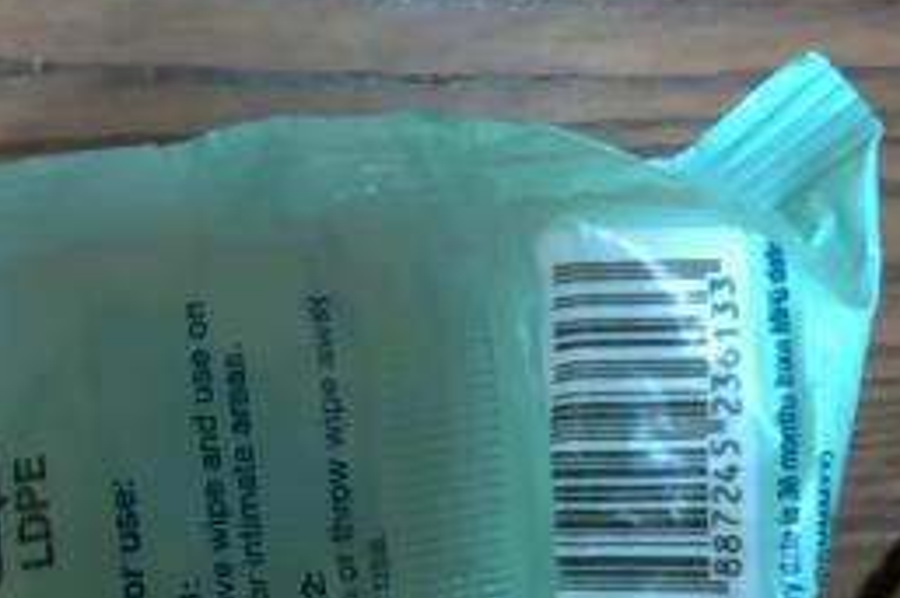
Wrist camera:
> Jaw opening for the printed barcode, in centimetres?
1 cm.
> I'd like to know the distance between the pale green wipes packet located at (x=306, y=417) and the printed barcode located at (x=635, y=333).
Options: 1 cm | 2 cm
2 cm
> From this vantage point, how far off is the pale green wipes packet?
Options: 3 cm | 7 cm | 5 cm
7 cm
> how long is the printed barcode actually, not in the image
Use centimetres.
2 cm.
